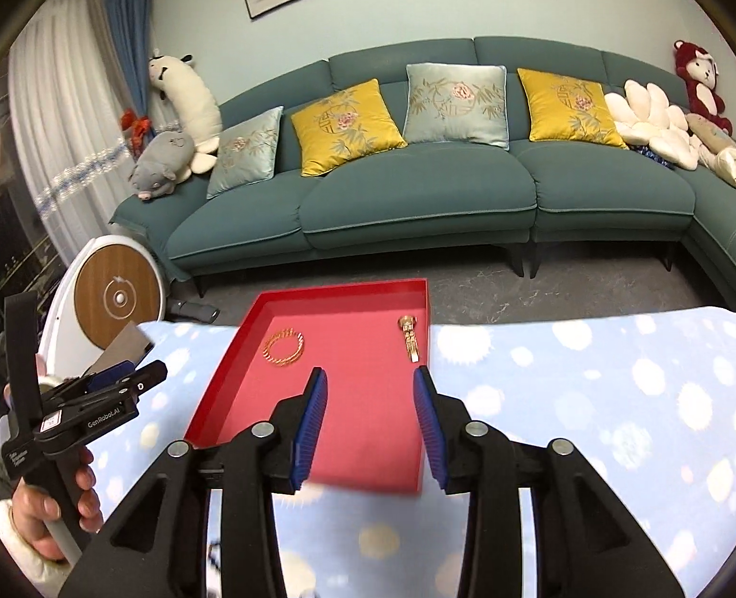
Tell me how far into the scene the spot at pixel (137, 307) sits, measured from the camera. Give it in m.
0.958 m
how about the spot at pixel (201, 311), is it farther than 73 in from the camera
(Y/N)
N
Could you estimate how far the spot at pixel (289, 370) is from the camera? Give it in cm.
35.0 cm
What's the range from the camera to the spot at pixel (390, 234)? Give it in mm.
817 mm
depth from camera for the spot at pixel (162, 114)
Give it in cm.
131.1 cm
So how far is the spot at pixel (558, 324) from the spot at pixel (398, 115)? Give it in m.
1.090 m
